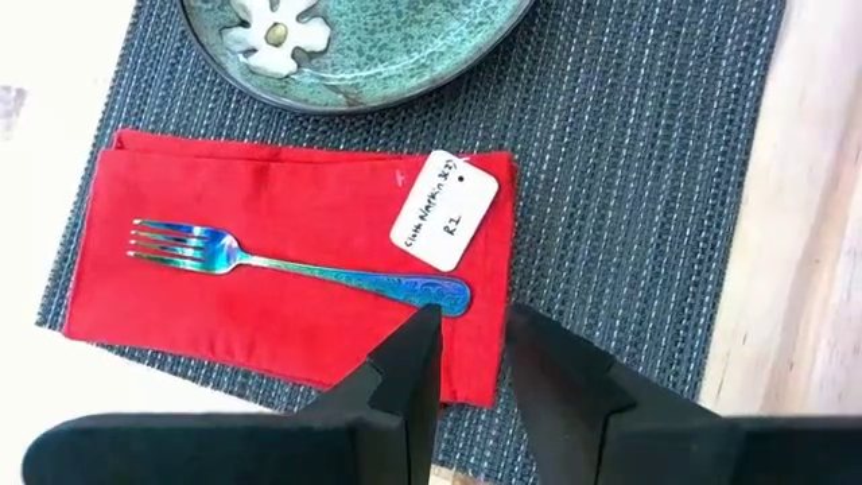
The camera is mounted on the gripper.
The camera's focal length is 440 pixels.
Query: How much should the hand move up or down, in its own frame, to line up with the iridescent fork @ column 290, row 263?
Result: Down 2.8cm
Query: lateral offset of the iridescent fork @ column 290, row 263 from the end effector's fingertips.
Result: Left 8.4cm
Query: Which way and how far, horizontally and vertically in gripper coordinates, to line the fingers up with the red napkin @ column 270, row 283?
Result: Left 9.5cm; down 3.8cm
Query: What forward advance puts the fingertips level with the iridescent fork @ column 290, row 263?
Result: 10.8cm
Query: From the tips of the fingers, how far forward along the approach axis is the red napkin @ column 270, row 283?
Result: 10.6cm
